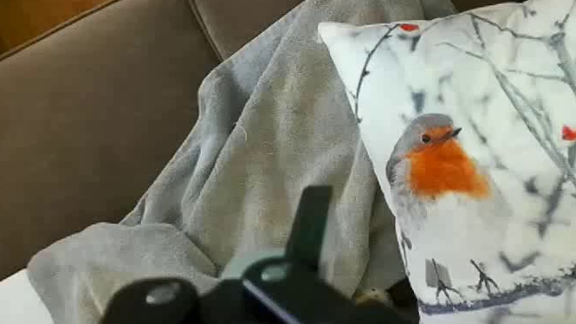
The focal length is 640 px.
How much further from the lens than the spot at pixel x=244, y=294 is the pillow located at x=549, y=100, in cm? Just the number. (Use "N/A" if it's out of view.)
46.5
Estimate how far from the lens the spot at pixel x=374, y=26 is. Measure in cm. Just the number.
73.7
